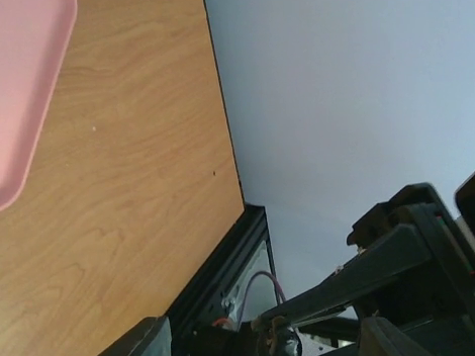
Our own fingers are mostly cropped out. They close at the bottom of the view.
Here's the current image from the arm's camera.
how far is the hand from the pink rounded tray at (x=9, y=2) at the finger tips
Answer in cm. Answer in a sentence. The pink rounded tray is located 34.0 centimetres from the end effector's fingertips.
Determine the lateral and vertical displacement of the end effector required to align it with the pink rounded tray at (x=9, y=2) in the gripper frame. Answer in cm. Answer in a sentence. In the end effector's frame, pointing the fingers straight at the pink rounded tray at (x=9, y=2) calls for a shift of 19.9 centimetres to the left and 8.1 centimetres up.
